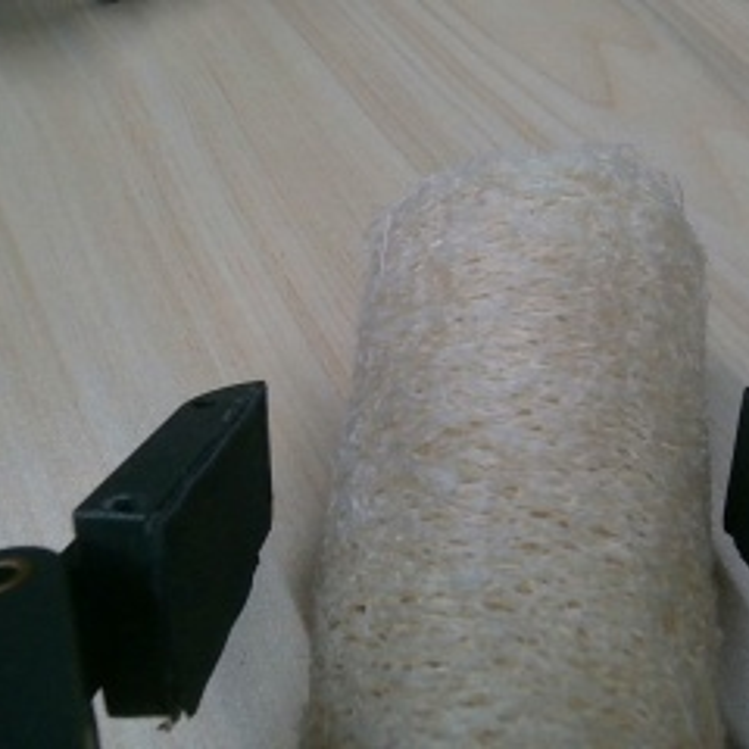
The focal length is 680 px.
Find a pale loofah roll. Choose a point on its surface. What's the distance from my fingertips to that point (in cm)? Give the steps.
Where the fingertips would meet: at (486, 413), depth ≈ 11.2 cm
Pale loofah roll: at (519, 631), depth ≈ 6.2 cm
Ahead = object depth − fingertip depth = 6.2 − 11.2 = -5.0 cm
Right of the fingertips ≈ -0.1 cm
Down from the fingertips ≈ 1.7 cm
Total distance = √(ahead² + right² + down²) = √((-5.0)² + (-0.1)² + 1.7²) = 5.3 cm
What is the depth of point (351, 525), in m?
0.076
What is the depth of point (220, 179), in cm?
15.2
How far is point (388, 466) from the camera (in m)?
0.074
